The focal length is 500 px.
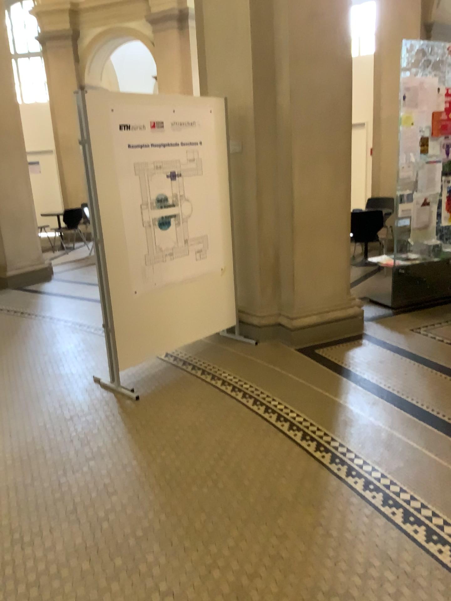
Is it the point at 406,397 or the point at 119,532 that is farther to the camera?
the point at 406,397

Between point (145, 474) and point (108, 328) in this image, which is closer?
point (145, 474)

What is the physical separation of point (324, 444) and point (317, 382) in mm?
792

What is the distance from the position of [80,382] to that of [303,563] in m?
2.23

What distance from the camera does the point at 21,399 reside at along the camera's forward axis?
343 cm

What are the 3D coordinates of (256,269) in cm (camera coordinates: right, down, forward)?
(24, -24, 416)

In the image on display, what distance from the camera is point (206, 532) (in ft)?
6.86

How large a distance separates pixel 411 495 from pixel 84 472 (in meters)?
1.58

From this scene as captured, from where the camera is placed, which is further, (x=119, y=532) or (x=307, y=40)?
(x=307, y=40)

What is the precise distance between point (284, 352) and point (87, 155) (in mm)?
2063

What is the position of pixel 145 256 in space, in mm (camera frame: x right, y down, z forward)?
(-554, -294, 3447)

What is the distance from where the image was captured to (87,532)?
2.13m

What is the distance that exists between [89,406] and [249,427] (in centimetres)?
109

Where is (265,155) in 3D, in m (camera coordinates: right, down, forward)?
(0.30, -1.12, 3.91)

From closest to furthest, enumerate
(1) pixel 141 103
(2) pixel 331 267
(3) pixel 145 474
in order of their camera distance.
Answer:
(3) pixel 145 474 < (1) pixel 141 103 < (2) pixel 331 267

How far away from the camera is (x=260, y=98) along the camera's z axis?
3.82m

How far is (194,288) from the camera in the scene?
3.90m

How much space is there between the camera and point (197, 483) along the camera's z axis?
7.91 ft

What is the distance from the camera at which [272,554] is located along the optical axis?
1.96 m

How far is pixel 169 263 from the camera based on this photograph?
12.0 ft

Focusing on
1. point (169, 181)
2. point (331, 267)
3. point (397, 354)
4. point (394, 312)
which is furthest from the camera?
point (394, 312)

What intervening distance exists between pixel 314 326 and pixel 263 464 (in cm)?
184

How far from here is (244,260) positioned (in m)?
4.20
